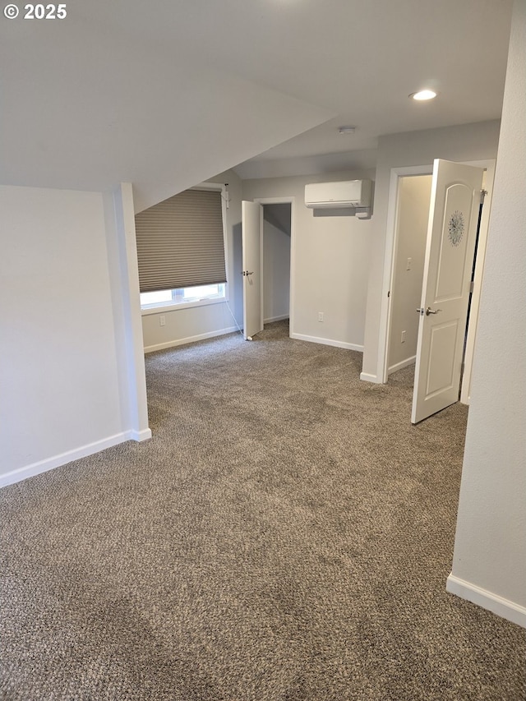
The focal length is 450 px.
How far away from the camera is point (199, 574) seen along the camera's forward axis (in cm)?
206

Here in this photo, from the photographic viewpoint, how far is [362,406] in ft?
13.0

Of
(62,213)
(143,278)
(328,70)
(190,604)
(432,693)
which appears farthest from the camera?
(143,278)

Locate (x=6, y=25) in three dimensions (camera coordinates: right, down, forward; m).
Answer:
(-0.92, -1.18, 1.62)

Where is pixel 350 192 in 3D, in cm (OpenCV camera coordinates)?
(98, -177, 503)

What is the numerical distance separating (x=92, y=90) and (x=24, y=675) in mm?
2401

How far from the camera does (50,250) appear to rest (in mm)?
2799

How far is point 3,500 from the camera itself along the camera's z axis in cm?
263

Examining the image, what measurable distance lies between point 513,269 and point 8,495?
288cm

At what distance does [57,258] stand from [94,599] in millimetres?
1975

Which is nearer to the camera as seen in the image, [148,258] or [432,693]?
[432,693]

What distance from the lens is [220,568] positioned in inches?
82.7

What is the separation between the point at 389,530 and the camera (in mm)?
2354

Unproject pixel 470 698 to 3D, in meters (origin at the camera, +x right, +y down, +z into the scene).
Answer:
(0.70, 1.17, 1.51)

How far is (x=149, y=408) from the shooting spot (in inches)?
154

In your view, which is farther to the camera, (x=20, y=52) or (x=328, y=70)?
(x=328, y=70)

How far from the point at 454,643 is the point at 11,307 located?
110 inches

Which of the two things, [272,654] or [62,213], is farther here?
[62,213]

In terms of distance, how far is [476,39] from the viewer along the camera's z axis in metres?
2.03

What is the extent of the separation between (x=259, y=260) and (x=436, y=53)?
14.1 ft

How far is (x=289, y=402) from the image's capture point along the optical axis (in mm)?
4059

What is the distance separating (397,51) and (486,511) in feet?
6.90

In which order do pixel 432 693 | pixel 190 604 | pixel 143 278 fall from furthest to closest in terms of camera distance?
1. pixel 143 278
2. pixel 190 604
3. pixel 432 693
